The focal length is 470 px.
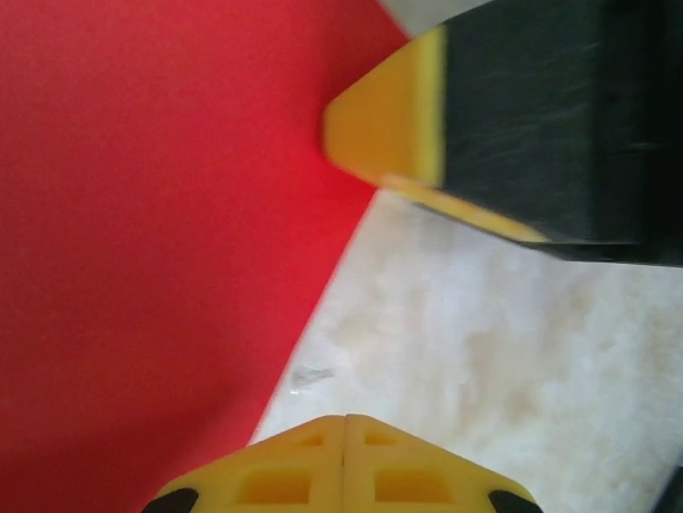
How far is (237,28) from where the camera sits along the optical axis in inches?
4.47

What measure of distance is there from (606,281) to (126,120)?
257 millimetres

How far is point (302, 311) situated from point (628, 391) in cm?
25.7

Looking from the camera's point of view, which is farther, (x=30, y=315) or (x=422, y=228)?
(x=422, y=228)

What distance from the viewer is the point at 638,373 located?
0.299 meters

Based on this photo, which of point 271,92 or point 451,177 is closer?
point 451,177

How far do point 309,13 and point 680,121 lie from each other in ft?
0.299

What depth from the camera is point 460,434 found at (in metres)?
0.174

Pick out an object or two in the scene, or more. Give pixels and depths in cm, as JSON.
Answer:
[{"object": "paper", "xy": [144, 216], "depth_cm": 10.0}]

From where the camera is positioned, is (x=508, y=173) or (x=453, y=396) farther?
(x=453, y=396)

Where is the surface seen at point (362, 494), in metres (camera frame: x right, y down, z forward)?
(0.003, 0.032, 0.062)

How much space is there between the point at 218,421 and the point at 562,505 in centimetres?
20.2

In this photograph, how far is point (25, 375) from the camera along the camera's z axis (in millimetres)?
86

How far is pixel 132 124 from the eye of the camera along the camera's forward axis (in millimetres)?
98

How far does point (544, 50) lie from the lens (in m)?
0.089

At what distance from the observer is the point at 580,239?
0.097 metres

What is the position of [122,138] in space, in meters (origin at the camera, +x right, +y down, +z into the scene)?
(-0.045, -0.024, 0.097)

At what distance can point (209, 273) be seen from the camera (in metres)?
0.109
